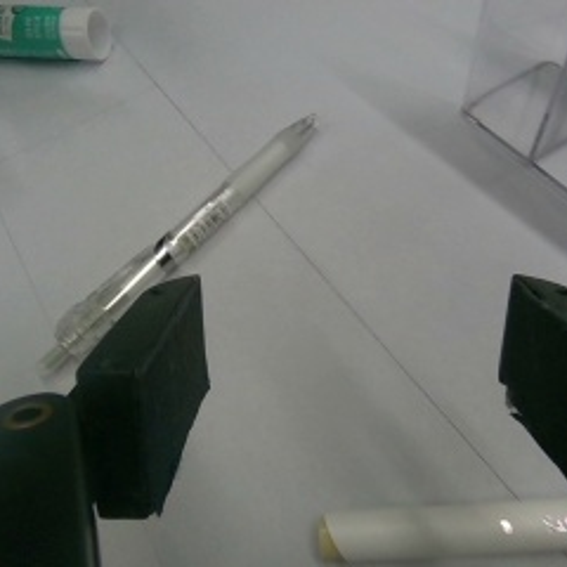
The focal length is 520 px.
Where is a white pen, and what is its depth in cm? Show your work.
Location: (90, 315)
Edge pixels: (38, 368), (307, 116)
Span in the image = sqrt((307 - 38)^2 + (368 - 116)^2) = 369 px
True span: about 14.7 cm
Distance from the camera = focal length * true span / span in the image = 520 * 14.7 / 369 = 20.7 cm
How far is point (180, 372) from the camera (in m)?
0.08
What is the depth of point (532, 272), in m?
0.18
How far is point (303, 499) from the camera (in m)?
0.15
